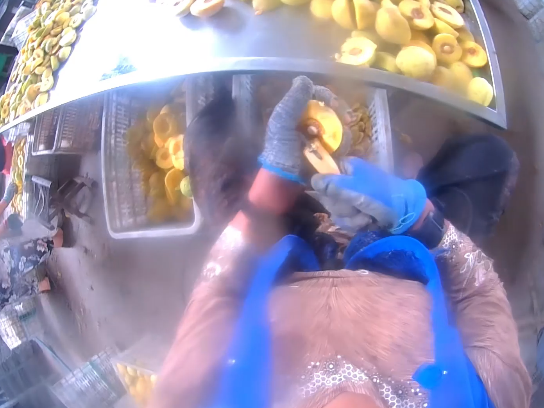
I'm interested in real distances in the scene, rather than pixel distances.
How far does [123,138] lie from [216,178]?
56.1 centimetres

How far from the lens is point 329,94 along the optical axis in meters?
0.23

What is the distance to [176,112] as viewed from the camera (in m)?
0.65

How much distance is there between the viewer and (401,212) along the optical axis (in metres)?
0.25

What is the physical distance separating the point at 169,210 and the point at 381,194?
724 millimetres

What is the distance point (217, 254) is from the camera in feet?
1.02

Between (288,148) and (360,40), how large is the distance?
0.25 metres

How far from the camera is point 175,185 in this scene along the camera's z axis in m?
0.69

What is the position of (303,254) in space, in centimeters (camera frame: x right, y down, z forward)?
(4.0, 6.4, 30.0)

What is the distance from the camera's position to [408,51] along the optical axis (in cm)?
26.8

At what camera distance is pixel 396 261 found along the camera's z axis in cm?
25.1

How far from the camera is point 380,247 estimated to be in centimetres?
23.8

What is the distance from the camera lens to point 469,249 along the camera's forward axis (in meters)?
0.23

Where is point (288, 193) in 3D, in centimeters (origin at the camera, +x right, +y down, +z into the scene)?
(2.0, -1.3, 29.3)

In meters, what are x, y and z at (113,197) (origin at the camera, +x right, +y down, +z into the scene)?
(-0.503, -0.029, 0.643)
